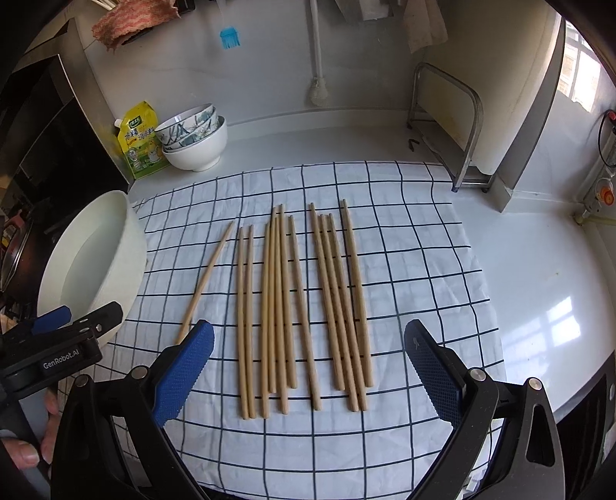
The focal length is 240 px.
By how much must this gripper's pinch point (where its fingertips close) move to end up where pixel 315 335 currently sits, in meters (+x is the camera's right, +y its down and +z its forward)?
(0.005, 0.039, 0.107)

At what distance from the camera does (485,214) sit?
0.968 ft

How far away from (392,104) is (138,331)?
2.009ft

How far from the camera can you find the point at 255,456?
0.171 meters

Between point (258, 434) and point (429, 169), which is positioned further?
point (429, 169)

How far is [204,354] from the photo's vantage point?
9.5 centimetres

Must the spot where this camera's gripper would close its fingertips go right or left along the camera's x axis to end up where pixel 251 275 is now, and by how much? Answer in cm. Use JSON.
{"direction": "left", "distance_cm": 7.1}

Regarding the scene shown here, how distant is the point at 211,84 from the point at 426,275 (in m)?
0.509

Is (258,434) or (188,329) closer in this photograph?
(258,434)

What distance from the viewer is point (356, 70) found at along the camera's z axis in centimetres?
33.9

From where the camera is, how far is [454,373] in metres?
0.065

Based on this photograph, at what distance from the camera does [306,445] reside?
0.176 meters

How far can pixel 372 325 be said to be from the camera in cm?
23.5

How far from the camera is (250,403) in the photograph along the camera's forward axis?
0.663ft

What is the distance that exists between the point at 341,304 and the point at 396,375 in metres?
0.097

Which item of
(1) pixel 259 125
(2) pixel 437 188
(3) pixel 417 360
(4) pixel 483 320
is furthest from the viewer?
(1) pixel 259 125

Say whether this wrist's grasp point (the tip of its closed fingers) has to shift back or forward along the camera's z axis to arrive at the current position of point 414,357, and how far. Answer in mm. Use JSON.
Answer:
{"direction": "back", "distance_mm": 35}

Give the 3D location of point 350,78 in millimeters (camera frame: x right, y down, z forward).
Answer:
(81, -360, 355)

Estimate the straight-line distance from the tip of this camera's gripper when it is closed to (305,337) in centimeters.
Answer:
11.1

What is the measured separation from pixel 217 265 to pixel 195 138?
23.3 cm

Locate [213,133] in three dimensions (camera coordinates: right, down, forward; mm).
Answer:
(-167, -224, 343)

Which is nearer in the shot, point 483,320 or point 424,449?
point 424,449

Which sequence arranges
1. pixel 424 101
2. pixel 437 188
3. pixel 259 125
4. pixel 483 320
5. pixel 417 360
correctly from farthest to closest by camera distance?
pixel 259 125 > pixel 424 101 > pixel 437 188 > pixel 483 320 > pixel 417 360

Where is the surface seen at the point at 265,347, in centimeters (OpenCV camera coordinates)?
(-4.5, 8.8, 22.9)

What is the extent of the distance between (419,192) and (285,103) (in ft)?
1.056

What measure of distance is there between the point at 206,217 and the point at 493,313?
1.374 ft

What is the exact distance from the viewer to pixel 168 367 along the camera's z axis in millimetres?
69
